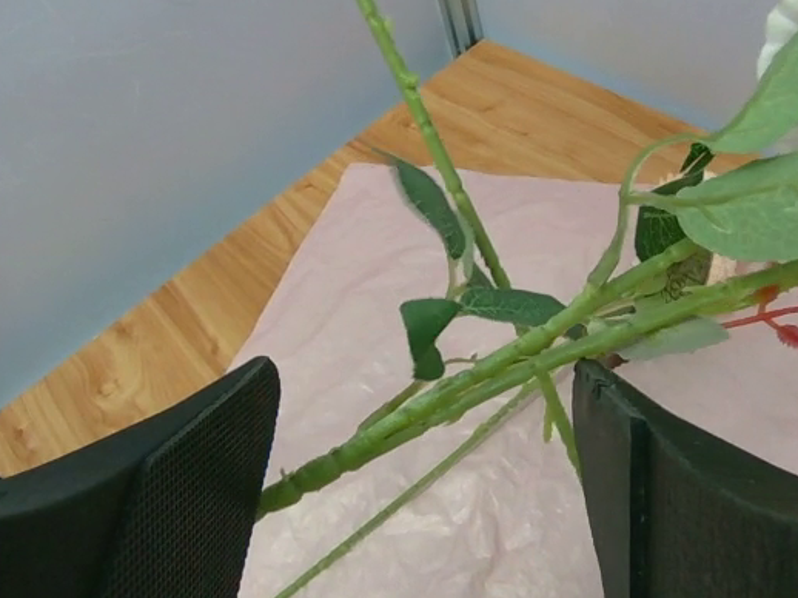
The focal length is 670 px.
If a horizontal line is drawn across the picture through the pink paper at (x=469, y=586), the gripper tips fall above it.
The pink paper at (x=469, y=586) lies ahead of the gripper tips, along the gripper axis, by 0.044 m.
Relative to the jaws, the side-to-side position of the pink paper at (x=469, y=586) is 0.017 m to the right.
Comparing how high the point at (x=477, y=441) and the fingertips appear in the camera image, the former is lower.
